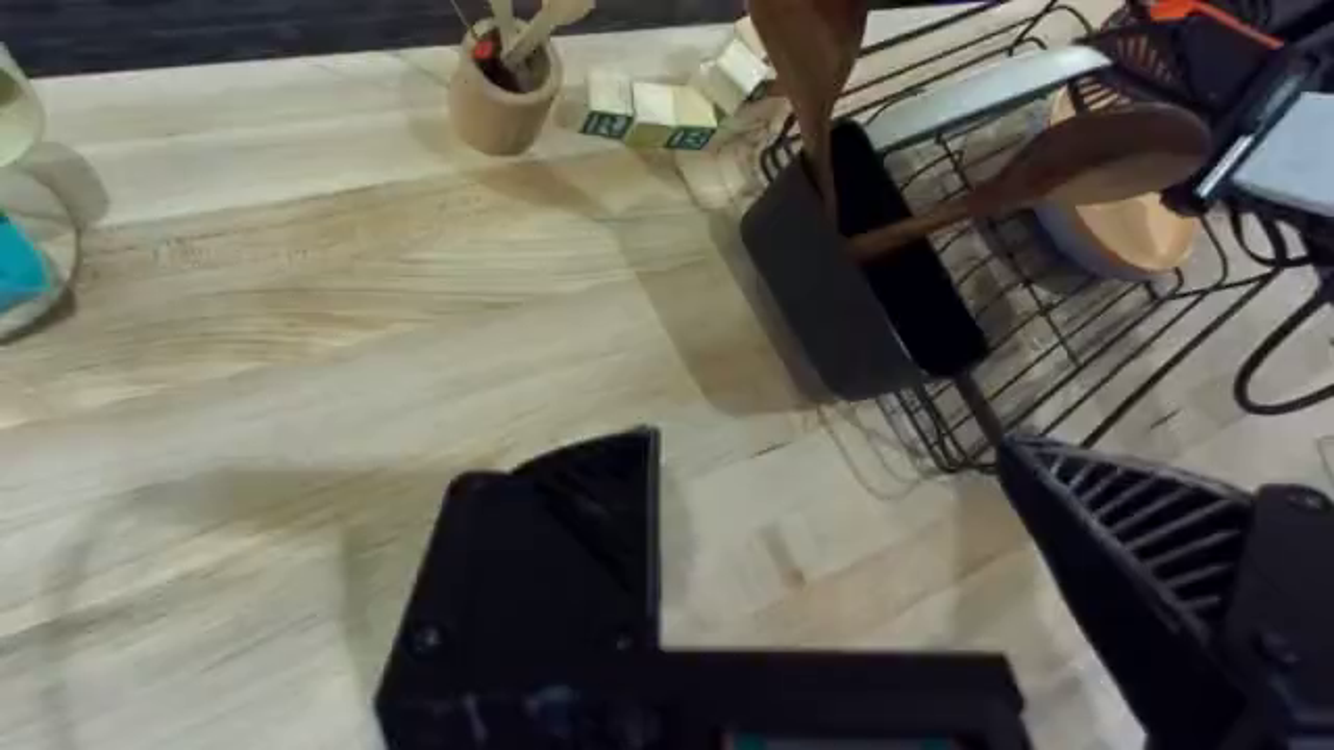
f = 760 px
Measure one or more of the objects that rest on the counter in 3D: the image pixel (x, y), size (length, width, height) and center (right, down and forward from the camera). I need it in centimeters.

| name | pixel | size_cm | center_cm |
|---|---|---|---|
| small wooden pot | [492, 119] | [5.8, 5.1, 5.7] | [-10.2, -16.7, 46.5] |
| wooden letter block | [609, 113] | [3.6, 3.1, 3.0] | [-4.1, -17.7, 51.0] |
| wooden letter block | [674, 117] | [5.7, 3.4, 3.0] | [0.0, -17.7, 52.8] |

